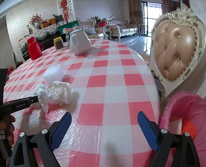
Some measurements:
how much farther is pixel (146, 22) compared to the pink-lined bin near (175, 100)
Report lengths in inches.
Approx. 146.5 inches

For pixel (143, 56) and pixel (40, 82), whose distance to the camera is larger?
Pixel (143, 56)

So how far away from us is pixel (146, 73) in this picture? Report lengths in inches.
Approx. 10.8 inches

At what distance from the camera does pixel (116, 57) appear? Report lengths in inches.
Approx. 15.3 inches

